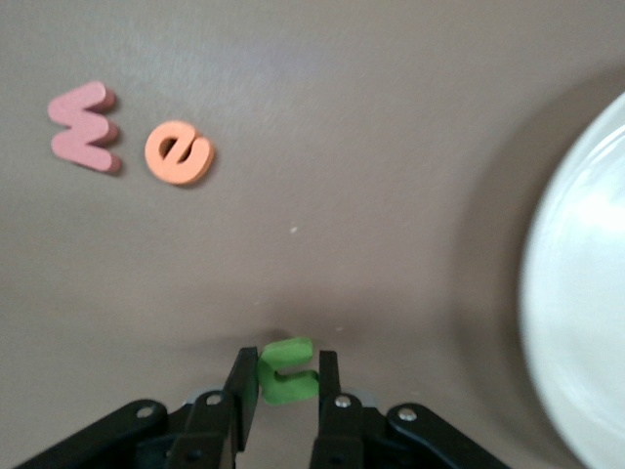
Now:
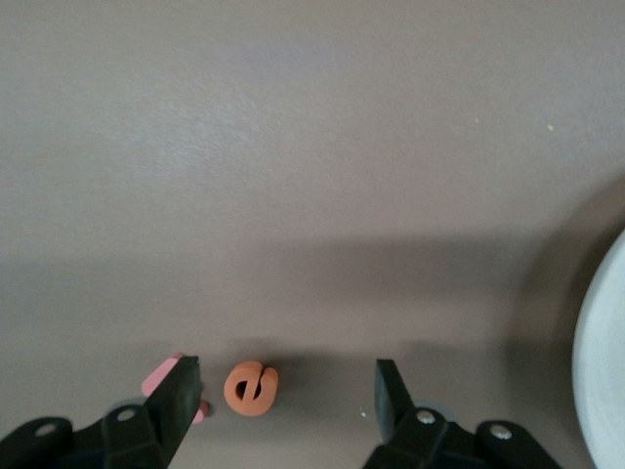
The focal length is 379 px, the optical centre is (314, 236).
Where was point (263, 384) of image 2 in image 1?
[194, 148]
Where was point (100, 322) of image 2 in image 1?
[24, 21]
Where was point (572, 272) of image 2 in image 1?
[560, 144]
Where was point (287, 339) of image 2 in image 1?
[239, 115]
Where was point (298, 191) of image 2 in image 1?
out of view
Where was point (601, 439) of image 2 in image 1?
[539, 304]
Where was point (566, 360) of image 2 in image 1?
[525, 236]
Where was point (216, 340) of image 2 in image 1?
[158, 90]
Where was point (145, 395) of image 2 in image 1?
[51, 117]
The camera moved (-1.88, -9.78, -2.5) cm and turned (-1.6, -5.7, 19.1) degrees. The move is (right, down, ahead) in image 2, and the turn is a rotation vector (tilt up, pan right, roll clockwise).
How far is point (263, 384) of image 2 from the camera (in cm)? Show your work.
Match in image 1: (194, 148)
Lens distortion: small
Corrected for the turn = (194, 148) rotated by (1.6, 5.7, -19.1) degrees = (210, 177)
Parallax in y = 177 − 384 = -207 px
Pixels from centre = 177 − 236 = -59 px
Depth = (focal length × move down − pixels from centre × move ahead) / parallax = (379 × (-9.78) − (-59) × (-2.5)) / (-207) = (-3706.62 − 147.5) / (-207) = -3854.12 / (-207) = 18.6 cm
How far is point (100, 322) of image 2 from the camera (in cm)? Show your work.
Match in image 1: (24, 21)
Lens distortion: small
Corrected for the turn = (24, 21) rotated by (1.6, 5.7, -19.1) degrees = (25, 118)
Parallax in y = 118 − 322 = -204 px
Pixels from centre = 118 − 236 = -118 px
Depth = (focal length × move down − pixels from centre × move ahead) / parallax = (379 × (-9.78) − (-118) × (-2.5)) / (-204) = (-3706.62 − 295) / (-204) = -4001.62 / (-204) = 19.6 cm
